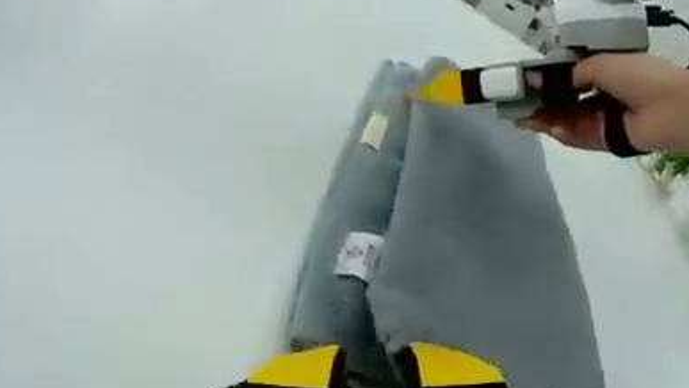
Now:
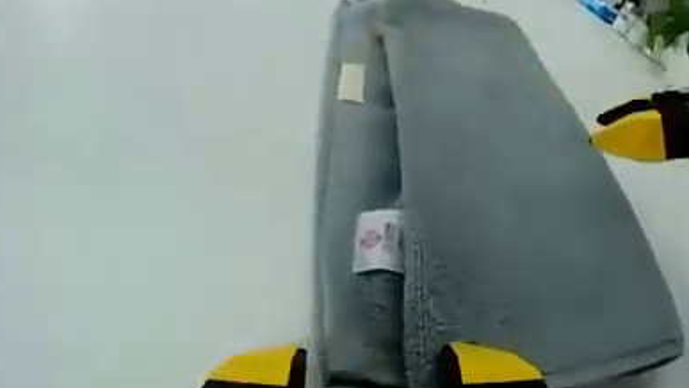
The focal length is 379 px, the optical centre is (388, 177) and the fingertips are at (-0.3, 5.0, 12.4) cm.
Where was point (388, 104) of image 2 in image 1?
[399, 156]
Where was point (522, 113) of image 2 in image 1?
[512, 195]
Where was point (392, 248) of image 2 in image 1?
[369, 264]
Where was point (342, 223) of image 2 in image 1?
[334, 236]
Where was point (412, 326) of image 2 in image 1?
[369, 327]
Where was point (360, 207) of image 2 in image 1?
[353, 227]
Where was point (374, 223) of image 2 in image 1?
[360, 241]
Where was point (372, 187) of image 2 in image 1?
[367, 216]
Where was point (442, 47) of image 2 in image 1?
[458, 124]
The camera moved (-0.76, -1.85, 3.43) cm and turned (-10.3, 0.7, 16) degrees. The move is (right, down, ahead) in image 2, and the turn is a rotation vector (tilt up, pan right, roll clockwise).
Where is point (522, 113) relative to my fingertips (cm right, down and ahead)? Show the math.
Same point in image 1: (512, 195)
Lens distortion: too large to triangulate
Depth ≈ 25.4 cm
Right of the camera ≈ 9.5 cm
Down from the camera ≈ -4.6 cm
From the fingertips = (right, down, depth) − fingertips = (9.5, -4.6, 25.4) − (-0.3, 5.0, 12.4) = (9.8, -9.6, 13.0) cm
Would closing now pinch that exact spot? no
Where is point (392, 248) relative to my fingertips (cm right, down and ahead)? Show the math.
Same point in image 1: (369, 264)
Lens distortion: small
With the camera's turn undone = (369, 264) rotated by (10.3, -0.7, -16) degrees = (380, 198)
Parallax in y = 198 − 248 = -50 px
Pixels from centre = 198 − 177 = 21 px
Depth = (focal length × move down − pixels from centre × move ahead) / parallax = (379 × (-1.85) − 21 × 3.43) / (-50) = (-701.15 − 72.03) / (-50) = -773.18 / (-50) = 15.5 cm
Right of the camera = (x − centre x) × depth / focal length = (392 − 388) × 15.5 / 379 = 0.2 cm
Down from the camera = (y − centre y) × depth / focal length = (248 − 177) × 15.5 / 379 = 2.9 cm
From the fingertips = (right, down, depth) − fingertips = (0.2, 2.9, 15.5) − (-0.3, 5.0, 12.4) = (0.5, -2.1, 3.1) cm
Would closing now pinch that exact spot? no
